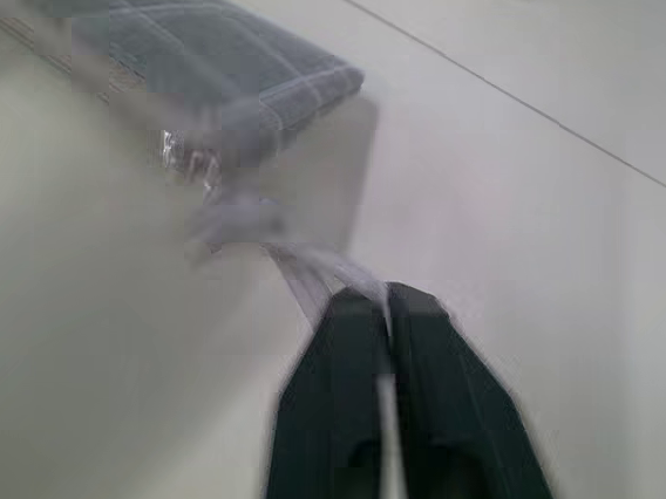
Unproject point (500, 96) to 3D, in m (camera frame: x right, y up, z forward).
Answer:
(0.097, 0.089, 0.272)

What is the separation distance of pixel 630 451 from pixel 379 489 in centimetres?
15.8

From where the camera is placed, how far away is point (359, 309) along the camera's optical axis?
0.264 feet

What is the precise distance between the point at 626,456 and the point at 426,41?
9.37 inches

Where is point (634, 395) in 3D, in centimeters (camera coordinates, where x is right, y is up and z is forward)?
(12.2, -5.9, 18.5)

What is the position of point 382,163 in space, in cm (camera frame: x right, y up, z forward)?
(2.3, 3.9, 21.1)

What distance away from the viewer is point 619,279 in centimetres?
21.6

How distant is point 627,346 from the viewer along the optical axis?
197 mm

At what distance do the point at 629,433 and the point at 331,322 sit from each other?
6.31 inches

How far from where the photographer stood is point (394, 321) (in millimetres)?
80

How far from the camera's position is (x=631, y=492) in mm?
162

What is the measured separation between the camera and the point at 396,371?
0.07 meters

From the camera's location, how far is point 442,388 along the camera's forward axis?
6.5 cm

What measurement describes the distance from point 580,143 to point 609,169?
0.02 meters

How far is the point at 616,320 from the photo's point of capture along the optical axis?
0.666ft

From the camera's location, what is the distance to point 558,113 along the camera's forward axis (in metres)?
0.28
